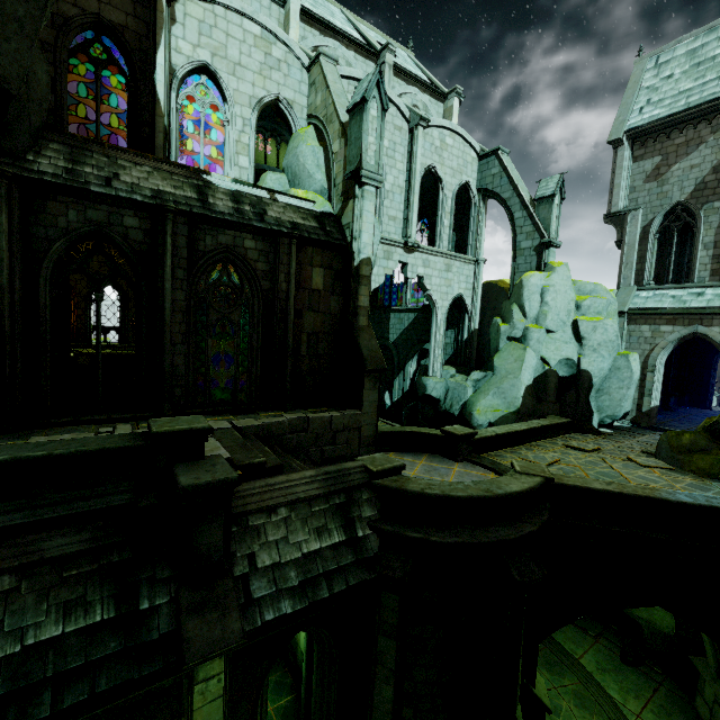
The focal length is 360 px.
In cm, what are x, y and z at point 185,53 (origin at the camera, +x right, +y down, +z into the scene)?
(-628, -1100, 1292)

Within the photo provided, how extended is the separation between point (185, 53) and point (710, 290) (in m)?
24.9

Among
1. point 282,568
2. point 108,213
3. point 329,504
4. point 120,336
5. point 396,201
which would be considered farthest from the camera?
point 120,336

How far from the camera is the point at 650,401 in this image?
62.2 feet

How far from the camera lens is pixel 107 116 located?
72.1 feet

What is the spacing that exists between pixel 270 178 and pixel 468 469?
532 inches

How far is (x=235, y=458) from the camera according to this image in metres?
7.53

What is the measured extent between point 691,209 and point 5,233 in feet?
89.0

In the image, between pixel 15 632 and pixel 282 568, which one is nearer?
pixel 15 632

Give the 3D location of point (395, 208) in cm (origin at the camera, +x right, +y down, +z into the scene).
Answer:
(188, -801, 1906)

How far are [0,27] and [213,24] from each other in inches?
370

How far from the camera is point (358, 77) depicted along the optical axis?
16.9 meters

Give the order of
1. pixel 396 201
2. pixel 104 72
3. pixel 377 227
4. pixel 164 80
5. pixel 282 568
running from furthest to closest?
pixel 104 72 → pixel 396 201 → pixel 377 227 → pixel 164 80 → pixel 282 568

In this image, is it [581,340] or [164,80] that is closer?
[164,80]

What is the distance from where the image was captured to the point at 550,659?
13.7 metres

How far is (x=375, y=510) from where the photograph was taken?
8.23 meters

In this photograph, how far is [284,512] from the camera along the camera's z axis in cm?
718

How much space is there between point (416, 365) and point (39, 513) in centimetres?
2416

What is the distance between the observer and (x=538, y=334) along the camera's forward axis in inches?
698

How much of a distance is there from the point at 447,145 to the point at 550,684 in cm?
2518

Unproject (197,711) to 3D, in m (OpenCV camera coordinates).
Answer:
(-2.63, 5.69, 5.82)

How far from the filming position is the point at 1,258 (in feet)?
25.7
